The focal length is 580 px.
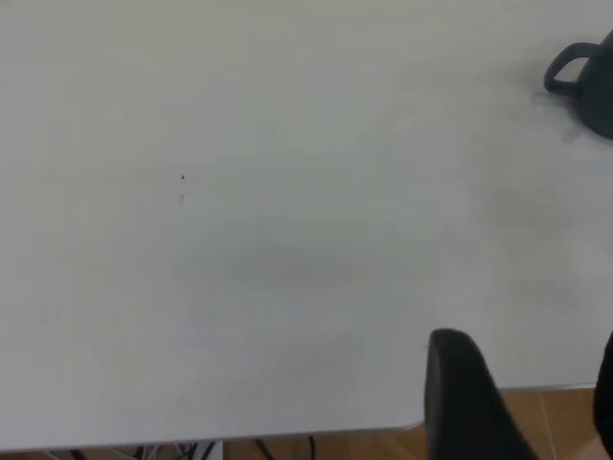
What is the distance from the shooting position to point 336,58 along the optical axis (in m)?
0.608

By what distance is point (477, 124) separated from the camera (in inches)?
22.46

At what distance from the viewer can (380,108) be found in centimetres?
58.1

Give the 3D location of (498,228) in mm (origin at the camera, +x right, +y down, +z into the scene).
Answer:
(164, -8, 523)

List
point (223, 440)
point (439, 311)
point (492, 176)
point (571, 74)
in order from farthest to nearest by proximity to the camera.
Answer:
point (571, 74) → point (492, 176) → point (439, 311) → point (223, 440)

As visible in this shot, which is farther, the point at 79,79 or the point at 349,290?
the point at 79,79

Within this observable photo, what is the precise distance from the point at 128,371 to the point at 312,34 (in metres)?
0.384

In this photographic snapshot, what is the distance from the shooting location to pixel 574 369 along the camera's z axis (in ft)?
1.541

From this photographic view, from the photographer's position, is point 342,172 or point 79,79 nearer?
point 342,172

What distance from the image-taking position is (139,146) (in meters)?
0.568

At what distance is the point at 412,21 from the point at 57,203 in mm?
402

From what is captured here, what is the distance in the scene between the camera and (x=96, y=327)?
0.491 m

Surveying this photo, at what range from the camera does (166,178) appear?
551mm

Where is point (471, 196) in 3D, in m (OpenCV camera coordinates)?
(0.145, -0.037, 0.537)

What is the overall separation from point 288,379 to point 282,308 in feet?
0.198

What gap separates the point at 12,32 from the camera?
0.632 meters

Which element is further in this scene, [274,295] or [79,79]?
[79,79]

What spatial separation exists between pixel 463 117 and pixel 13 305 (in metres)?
0.441

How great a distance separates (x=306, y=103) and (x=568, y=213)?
0.266 meters

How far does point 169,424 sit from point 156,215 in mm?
185

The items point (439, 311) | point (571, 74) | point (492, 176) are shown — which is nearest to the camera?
point (439, 311)

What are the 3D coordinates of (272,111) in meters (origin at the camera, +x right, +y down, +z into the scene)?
(-0.040, -0.124, 0.582)

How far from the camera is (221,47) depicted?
61.7cm
